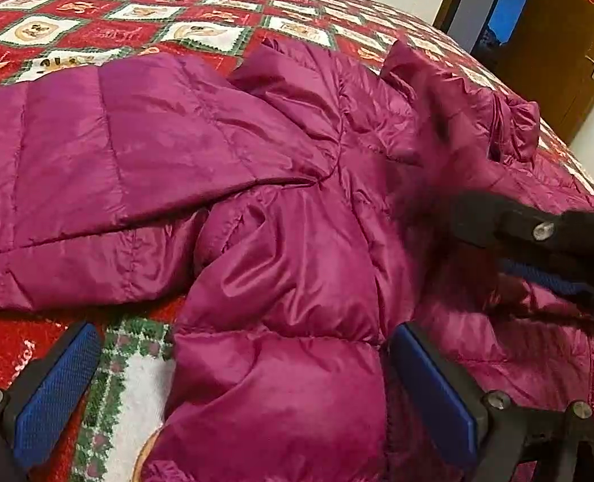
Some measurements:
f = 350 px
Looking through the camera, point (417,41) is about 63.0 cm away.
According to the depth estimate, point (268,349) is 9.4 cm from the camera.
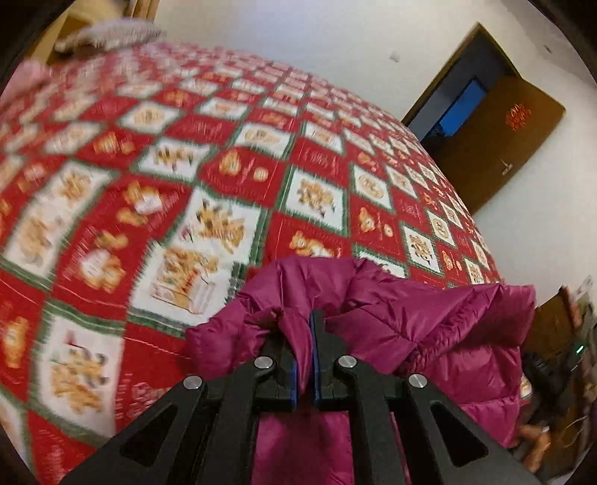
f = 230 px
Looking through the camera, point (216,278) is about 17.1 cm away.
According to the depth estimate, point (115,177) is 17.9 cm from the camera.
